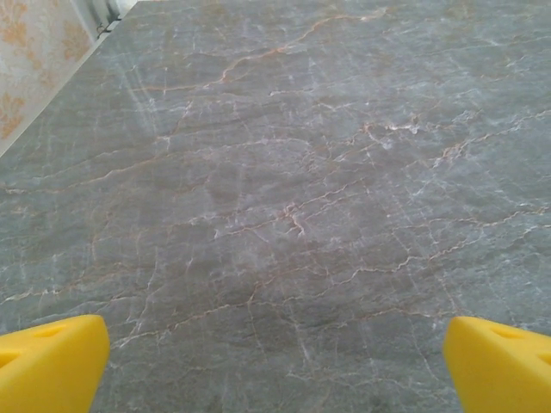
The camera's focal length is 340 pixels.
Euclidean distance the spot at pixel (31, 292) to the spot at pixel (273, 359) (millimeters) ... 136
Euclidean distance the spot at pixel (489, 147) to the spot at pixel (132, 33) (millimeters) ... 352
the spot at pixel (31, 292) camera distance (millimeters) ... 182
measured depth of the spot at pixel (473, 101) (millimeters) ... 243
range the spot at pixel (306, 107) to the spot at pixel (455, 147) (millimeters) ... 106
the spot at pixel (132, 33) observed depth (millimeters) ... 357
